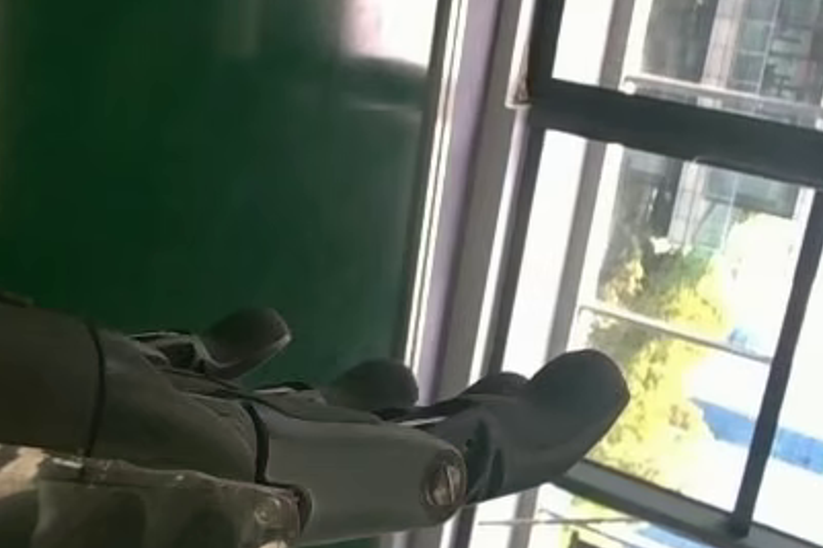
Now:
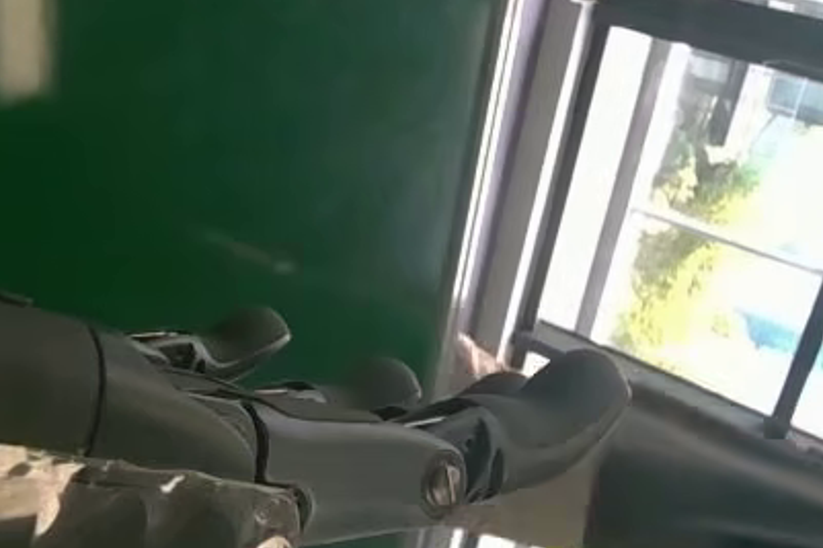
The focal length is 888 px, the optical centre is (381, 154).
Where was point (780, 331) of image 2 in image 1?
[738, 419]
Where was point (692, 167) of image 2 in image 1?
[638, 259]
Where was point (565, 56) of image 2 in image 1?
[504, 159]
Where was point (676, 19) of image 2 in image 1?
[607, 120]
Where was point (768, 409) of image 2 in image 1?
[729, 505]
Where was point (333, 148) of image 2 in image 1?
[276, 259]
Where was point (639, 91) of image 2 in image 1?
[579, 187]
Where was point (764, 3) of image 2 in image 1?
[691, 100]
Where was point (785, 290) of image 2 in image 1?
[738, 377]
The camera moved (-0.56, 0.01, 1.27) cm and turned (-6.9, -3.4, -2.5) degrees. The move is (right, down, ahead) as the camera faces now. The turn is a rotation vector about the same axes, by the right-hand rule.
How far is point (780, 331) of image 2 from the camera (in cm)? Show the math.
Match in image 1: (738, 419)
Lens distortion: small
Corrected for the turn = (738, 419) rotated by (6.9, 3.4, 2.5) degrees = (780, 327)
Disparity in y = 327 - 331 = -4 px, too small to triangulate
Depth by eye ≈ 276.2 cm
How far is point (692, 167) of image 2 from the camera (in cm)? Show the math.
Match in image 1: (638, 259)
Lens distortion: small
Corrected for the turn = (638, 259) rotated by (6.9, 3.4, 2.5) degrees = (691, 165)
Disparity in y = 165 - 167 = -2 px, too small to triangulate
Depth by eye ≈ 283.6 cm
